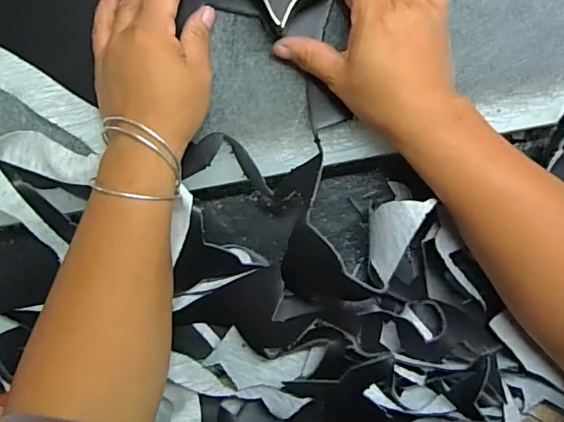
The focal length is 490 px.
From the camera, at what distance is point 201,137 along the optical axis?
0.383 metres

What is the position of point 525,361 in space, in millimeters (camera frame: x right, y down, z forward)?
(175, 108, 355)

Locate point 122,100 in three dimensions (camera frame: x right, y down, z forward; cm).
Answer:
(-10.7, -7.4, 33.2)

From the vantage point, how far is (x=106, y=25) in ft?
1.193

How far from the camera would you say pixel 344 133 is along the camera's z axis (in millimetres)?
380

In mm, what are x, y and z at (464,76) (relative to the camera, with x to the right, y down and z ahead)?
(139, -103, 375)

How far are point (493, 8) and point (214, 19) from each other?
0.212 meters

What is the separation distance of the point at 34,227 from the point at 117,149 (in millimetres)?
113

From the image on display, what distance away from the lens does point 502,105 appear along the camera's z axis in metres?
0.375

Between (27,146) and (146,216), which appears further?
(27,146)

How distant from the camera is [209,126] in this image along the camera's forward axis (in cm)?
38.4

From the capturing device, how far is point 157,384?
0.346 metres

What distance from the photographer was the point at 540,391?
14.21 inches

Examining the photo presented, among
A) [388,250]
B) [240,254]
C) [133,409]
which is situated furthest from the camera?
[240,254]

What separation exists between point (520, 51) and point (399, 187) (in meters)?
0.137

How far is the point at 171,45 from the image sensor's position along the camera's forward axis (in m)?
0.332

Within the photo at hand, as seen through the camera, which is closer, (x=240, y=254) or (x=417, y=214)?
(x=417, y=214)

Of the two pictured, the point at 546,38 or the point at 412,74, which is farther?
the point at 546,38

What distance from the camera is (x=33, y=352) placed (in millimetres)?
313

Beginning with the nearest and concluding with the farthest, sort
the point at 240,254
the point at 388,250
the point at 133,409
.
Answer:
the point at 133,409 < the point at 388,250 < the point at 240,254

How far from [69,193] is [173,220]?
0.094m

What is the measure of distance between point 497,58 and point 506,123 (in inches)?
1.94

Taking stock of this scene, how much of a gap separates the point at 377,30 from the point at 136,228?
0.669ft
